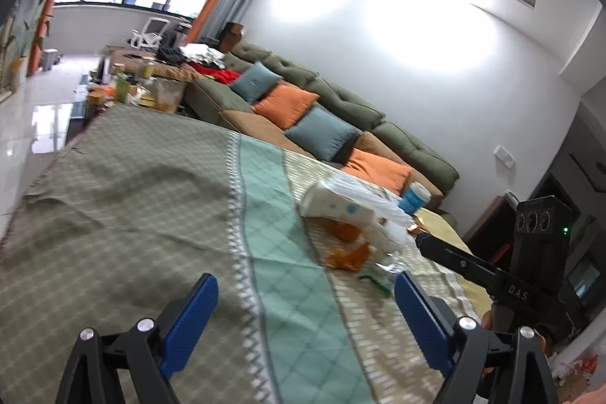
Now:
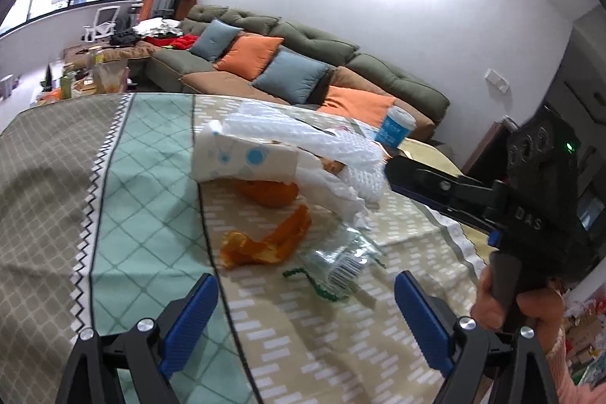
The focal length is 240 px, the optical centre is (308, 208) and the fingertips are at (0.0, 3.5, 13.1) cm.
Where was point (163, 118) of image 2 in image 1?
[265, 163]
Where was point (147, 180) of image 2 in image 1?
[272, 207]
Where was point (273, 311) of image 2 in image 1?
[355, 295]
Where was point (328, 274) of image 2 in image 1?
[387, 280]
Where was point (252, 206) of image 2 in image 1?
[334, 238]
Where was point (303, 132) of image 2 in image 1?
[377, 200]
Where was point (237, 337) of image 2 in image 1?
[340, 304]
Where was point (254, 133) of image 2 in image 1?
[350, 194]
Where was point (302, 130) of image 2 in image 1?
[376, 199]
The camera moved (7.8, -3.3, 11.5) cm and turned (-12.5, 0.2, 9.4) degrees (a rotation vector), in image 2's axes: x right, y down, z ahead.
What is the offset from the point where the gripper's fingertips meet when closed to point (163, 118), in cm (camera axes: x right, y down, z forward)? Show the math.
Same point in image 1: (265, 163)
Lens distortion: too large to triangulate
Estimated depth ≈ 21.5 cm
Right of the camera ≈ -15.8 cm
Down from the camera ≈ -9.9 cm
From the fingertips = (right, down, depth) - fingertips = (-15.8, -9.9, 21.5) - (0.0, 3.5, 13.1) = (-15.8, -13.4, 8.4) cm
Between the fingers? no
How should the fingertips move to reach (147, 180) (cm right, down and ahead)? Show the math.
Same point in image 1: (272, 207)
Lens distortion: too large to triangulate
Estimated depth ≈ 15.8 cm
Right of the camera ≈ -12.7 cm
Down from the camera ≈ -2.2 cm
From the fingertips = (right, down, depth) - fingertips = (-12.7, -2.2, 15.8) - (0.0, 3.5, 13.1) = (-12.7, -5.7, 2.7) cm
Between the fingers? no
